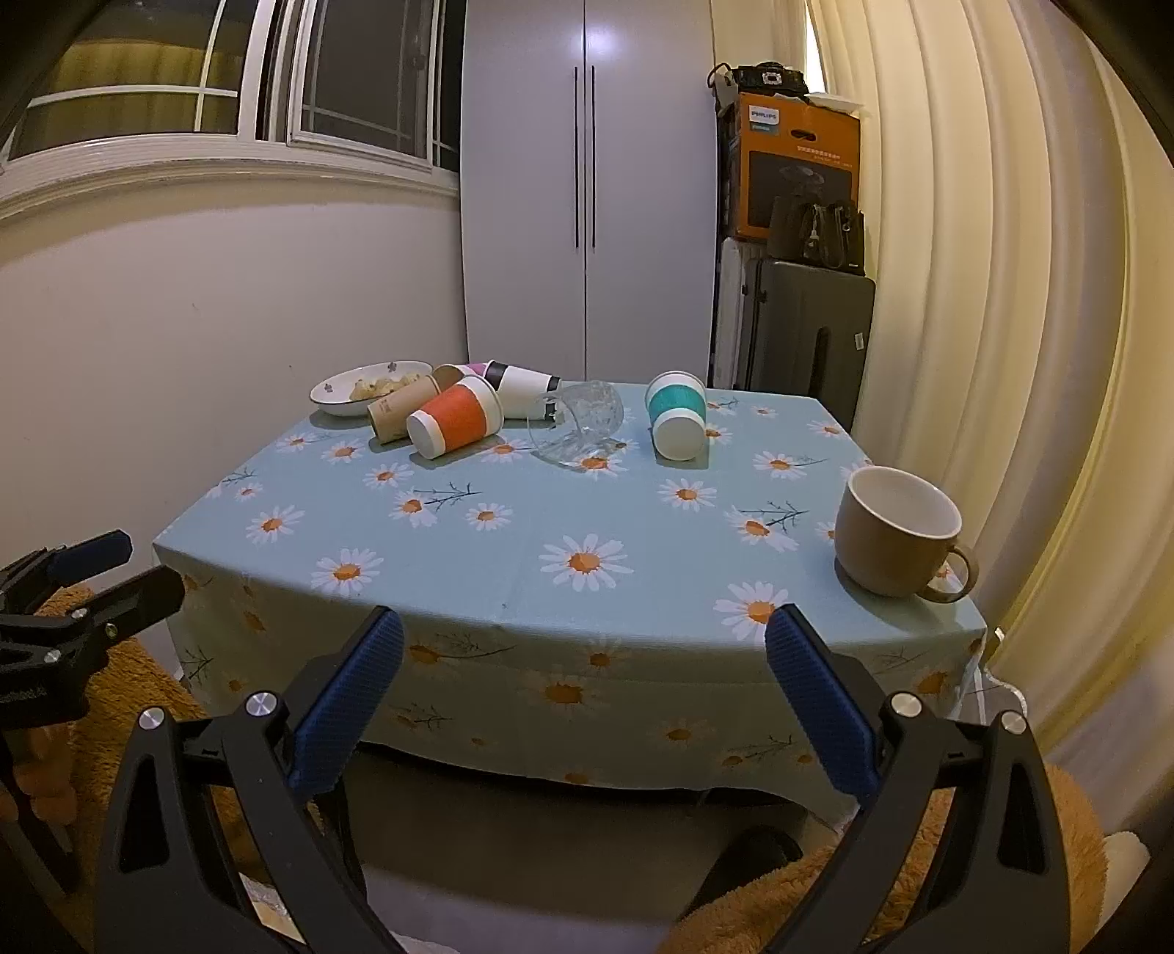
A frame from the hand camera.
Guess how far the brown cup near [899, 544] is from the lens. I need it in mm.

243 mm

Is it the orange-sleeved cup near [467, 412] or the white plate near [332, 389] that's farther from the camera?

the white plate

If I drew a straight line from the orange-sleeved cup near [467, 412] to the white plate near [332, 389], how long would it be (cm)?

35.5 cm

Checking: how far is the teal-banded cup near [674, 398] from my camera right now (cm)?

46.5 cm

